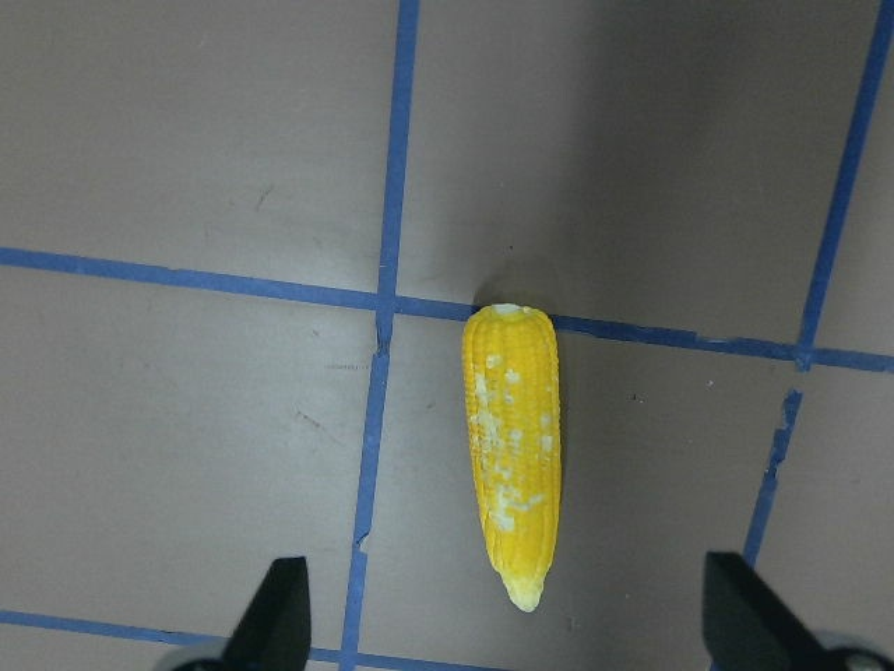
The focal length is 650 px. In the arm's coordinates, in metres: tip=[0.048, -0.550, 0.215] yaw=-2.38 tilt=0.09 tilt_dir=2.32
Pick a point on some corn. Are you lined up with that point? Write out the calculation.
Corn: at (510, 357)
Spot straight below the gripper: (477, 383)
Error right in the image ≈ 0.017 m
Error up in the image ≈ 0.015 m
Image right, in the arm's axes = (cos(yaw), sin(yaw)) = (cos(-2.38), sin(-2.38)) = (-0.724, -0.690)
Image up, in the arm's axes = (-sin(yaw), cos(yaw)) = (0.690, -0.724)
Move = error right · image right + error up · image up = 0.017 · (-0.724, -0.690) + 0.015 · (0.690, -0.724) = (-0.002, -0.023) m
New position = tip + move = (0.048, -0.550) + (-0.002, -0.023) = (0.046, -0.573) m
Length of the move = √((-0.002)² + (-0.023)²) = 0.023 m
Lined up (within 0.02 m)? 0.023 ≥ 0.02, so no
